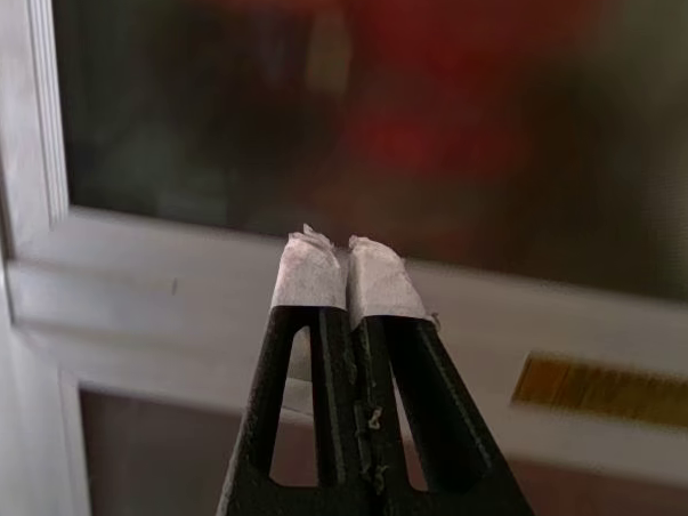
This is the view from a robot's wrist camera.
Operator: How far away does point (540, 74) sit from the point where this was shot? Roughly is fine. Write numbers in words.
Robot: Thirty centimetres.
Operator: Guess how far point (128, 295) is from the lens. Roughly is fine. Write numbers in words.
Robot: Thirty-six centimetres.
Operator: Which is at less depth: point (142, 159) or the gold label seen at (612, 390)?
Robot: Point (142, 159).
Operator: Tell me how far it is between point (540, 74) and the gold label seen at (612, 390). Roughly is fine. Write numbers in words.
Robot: Eighteen centimetres.
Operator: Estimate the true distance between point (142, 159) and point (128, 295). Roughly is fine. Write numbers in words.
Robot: Seven centimetres.
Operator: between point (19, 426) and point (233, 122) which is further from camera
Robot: Point (19, 426).
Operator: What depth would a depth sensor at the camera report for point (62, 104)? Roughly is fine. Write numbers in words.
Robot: Thirty-two centimetres.
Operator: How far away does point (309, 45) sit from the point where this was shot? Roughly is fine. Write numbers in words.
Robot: Thirty centimetres.
